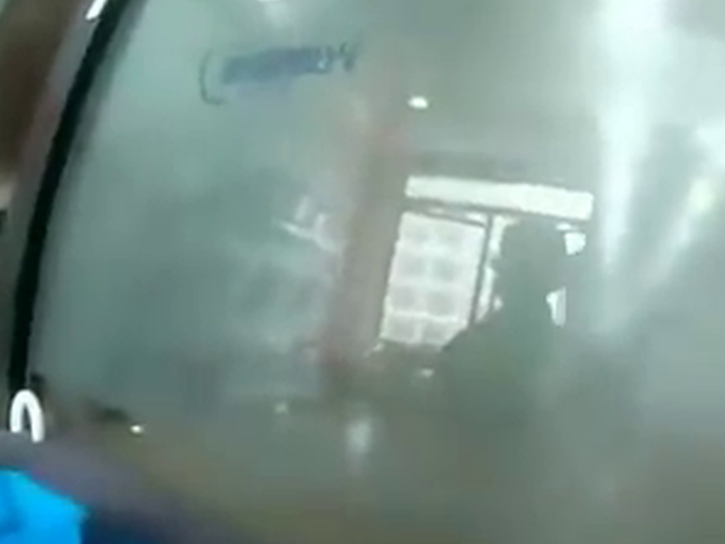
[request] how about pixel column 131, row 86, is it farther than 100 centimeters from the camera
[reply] No.
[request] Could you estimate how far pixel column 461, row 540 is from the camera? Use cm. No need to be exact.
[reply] Approx. 42 centimeters.
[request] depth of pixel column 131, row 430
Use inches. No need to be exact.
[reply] Approx. 24 inches.
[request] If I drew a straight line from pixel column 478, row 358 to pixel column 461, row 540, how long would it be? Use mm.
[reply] Approx. 169 millimeters.
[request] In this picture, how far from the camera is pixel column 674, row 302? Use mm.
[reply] Approx. 376 millimeters.
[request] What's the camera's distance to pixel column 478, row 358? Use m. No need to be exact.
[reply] Approx. 0.44 meters.
